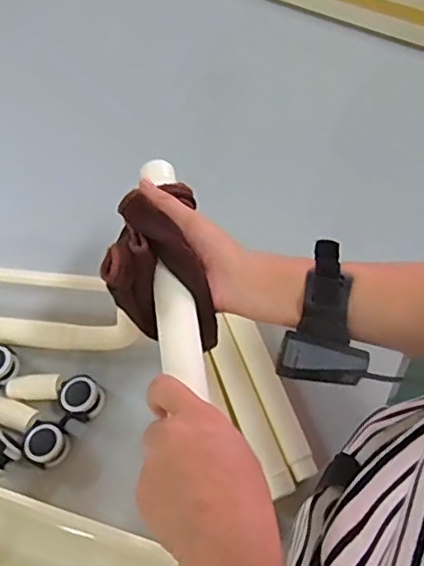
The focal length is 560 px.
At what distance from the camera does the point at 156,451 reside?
0.341 metres

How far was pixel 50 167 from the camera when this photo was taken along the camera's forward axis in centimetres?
88.3

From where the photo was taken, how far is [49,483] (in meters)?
0.638

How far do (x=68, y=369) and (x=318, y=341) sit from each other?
1.237 feet

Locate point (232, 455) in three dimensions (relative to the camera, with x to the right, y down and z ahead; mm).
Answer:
(14, 103, 336)

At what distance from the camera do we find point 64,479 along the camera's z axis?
0.640 meters

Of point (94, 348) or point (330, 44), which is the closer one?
point (94, 348)

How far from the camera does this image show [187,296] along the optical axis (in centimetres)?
44.0

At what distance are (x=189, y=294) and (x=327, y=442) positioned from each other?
0.292m

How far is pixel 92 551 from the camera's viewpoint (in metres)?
0.611

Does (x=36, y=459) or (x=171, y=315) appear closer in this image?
(x=171, y=315)

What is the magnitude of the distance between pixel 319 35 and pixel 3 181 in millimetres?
542

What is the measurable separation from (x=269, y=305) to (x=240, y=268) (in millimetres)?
38

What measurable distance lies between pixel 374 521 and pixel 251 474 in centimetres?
8.4

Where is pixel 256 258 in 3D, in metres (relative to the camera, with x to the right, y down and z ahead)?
(0.038, -0.020, 0.459)

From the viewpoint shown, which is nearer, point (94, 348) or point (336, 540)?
point (336, 540)

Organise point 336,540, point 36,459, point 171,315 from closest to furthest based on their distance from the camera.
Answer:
point 336,540
point 171,315
point 36,459

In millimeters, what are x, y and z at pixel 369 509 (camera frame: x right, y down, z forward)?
(102, 145, 349)

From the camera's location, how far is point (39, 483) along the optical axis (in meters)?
0.638

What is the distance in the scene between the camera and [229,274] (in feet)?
1.490

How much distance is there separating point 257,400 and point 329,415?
88mm

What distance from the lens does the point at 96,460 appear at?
2.134ft

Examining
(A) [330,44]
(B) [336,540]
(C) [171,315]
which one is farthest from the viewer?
(A) [330,44]
